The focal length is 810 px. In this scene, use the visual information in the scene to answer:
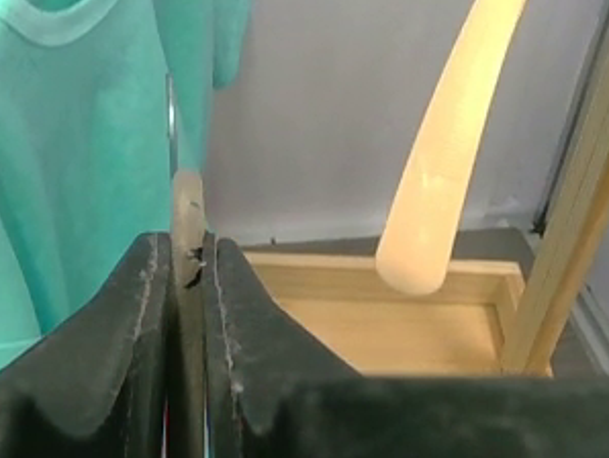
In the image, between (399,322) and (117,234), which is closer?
(117,234)

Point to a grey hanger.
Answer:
[189,332]

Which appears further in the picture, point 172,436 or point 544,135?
point 544,135

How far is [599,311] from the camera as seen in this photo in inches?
34.01

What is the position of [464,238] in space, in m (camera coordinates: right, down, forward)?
(0.169, 0.008, 0.900)

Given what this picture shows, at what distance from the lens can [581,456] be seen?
34 millimetres

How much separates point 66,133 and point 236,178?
1.513 ft

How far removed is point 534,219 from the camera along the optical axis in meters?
0.933

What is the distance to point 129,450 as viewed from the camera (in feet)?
0.244

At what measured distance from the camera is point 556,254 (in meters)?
0.588

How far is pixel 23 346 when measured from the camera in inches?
12.63

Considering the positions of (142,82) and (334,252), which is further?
(334,252)

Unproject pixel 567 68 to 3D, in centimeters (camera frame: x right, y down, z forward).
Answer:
(25.3, -15.7, 80.8)

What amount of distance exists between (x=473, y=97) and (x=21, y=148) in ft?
0.578

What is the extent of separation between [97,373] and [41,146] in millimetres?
283

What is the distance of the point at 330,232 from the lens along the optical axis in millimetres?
892

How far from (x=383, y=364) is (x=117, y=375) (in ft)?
2.233

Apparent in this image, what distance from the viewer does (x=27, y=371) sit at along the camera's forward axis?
0.270 feet
